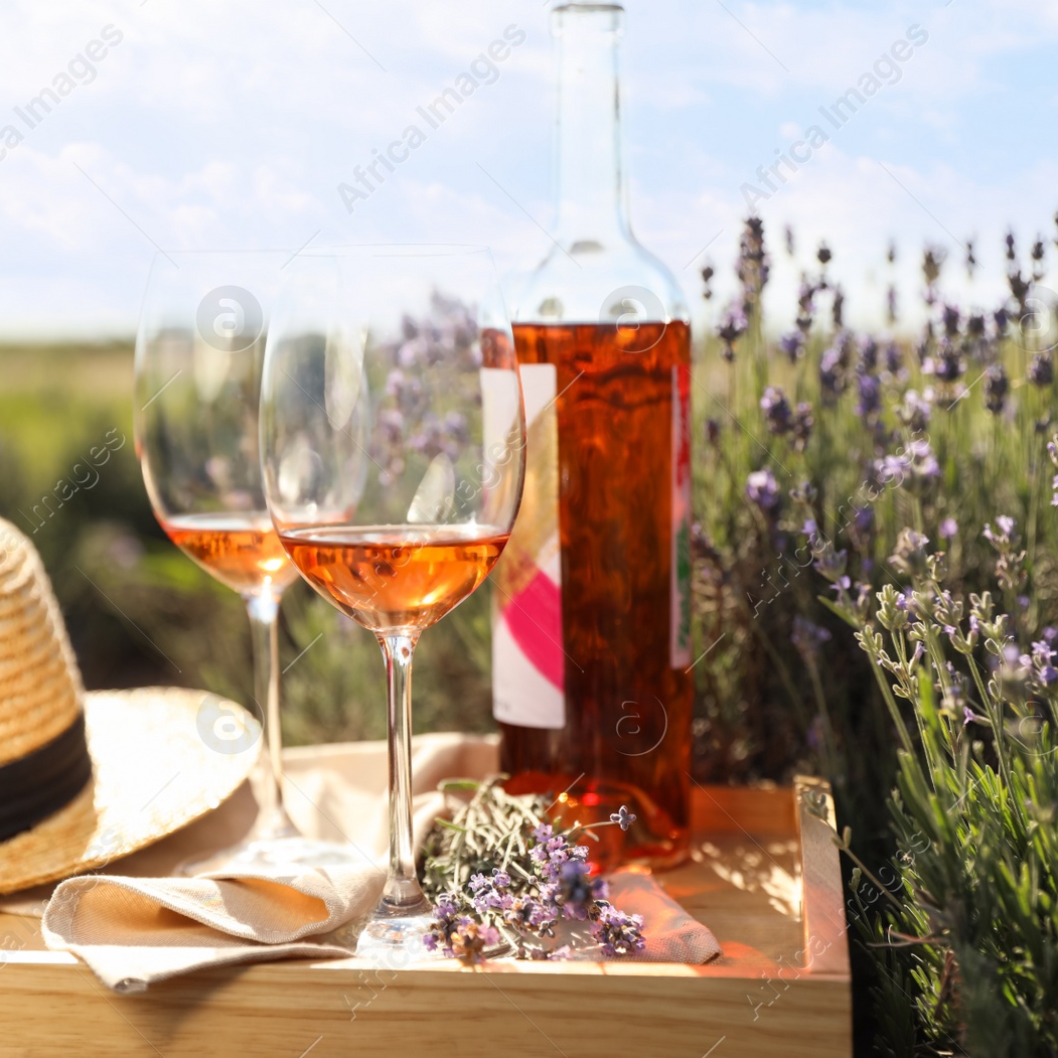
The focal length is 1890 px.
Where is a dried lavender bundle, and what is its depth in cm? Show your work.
Location: (517, 883)
Edge pixels: (428, 838), (643, 944)
Size in pixels = √((643 - 428)² + (944 - 838)²) = 240 px
Actual size ≈ 7.5 cm
Distance = focal length × actual size / size in pixels = 1890 × 7.5 / 240 = 59.1 cm
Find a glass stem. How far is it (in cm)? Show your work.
Location: (400, 783)
Edge pixels: (397, 638), (404, 912)
Size in pixels = √((404 - 397)² + (912 - 638)²) = 274 px
Actual size ≈ 8.6 cm
Distance = focal length × actual size / size in pixels = 1890 × 8.6 / 274 = 59.3 cm
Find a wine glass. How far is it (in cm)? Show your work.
Location: (391, 467)
Edge pixels: (391, 250), (400, 950)
Size in pixels = √((400 - 391)² + (950 - 250)²) = 700 px
Actual size ≈ 21.8 cm
Distance = focal length × actual size / size in pixels = 1890 × 21.8 / 700 = 58.9 cm
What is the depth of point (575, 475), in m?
0.659
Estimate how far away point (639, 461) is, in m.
0.660
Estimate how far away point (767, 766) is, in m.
0.795
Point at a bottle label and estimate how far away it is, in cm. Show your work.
Location: (534, 577)
Edge pixels: (527, 725), (544, 364)
Size in pixels = √((544 - 527)² + (725 - 364)²) = 361 px
Actual size ≈ 12.6 cm
Distance = focal length × actual size / size in pixels = 1890 × 12.6 / 361 = 66.0 cm
